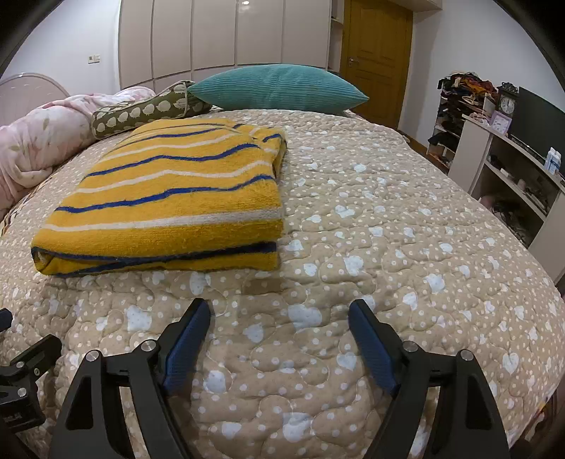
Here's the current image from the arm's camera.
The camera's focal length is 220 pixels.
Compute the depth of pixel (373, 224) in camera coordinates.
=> Approximately 16.4 centimeters.
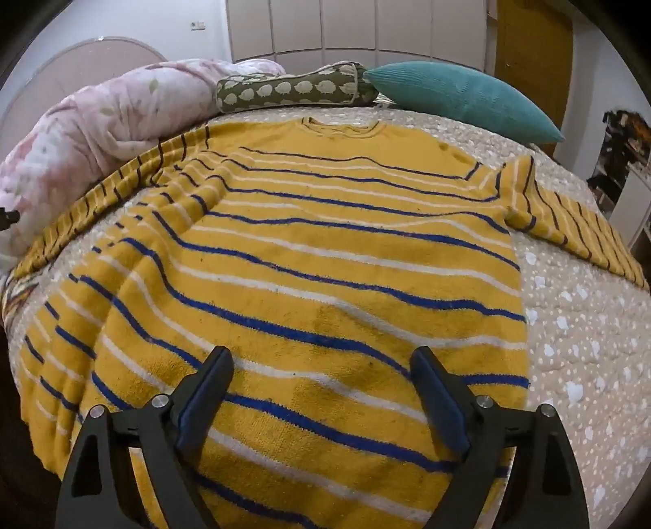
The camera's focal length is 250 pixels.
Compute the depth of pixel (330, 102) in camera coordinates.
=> Approximately 44.2 centimeters.
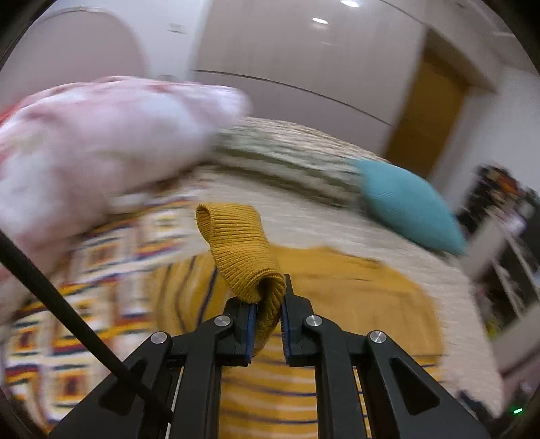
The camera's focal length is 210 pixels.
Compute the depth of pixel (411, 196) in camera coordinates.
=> Approximately 47.4 centimeters.
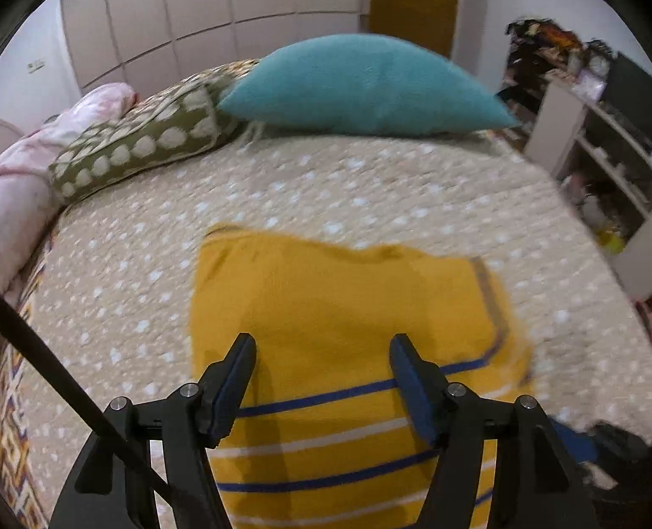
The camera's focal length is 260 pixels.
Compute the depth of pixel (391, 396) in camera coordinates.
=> Approximately 10.6 centimeters.
